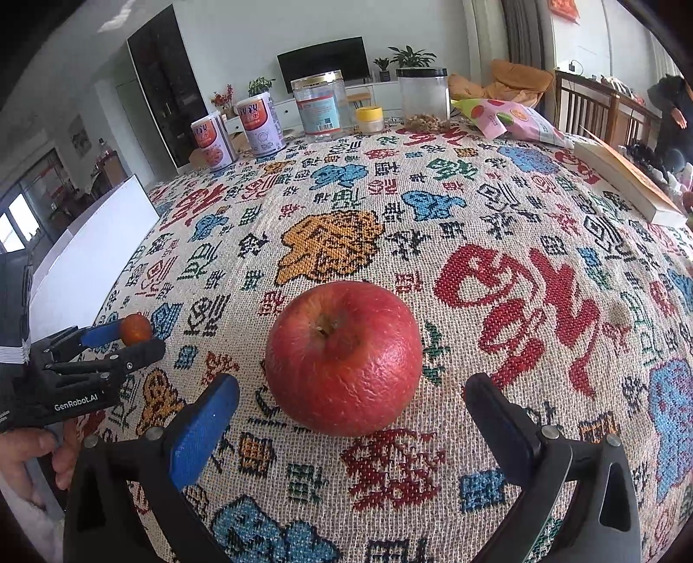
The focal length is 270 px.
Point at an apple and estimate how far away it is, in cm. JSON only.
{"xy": [344, 357], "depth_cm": 9.2}
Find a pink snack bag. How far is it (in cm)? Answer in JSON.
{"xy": [511, 118], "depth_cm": 28.7}
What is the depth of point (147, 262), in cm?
27.6
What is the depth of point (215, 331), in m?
0.177
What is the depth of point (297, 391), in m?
0.093
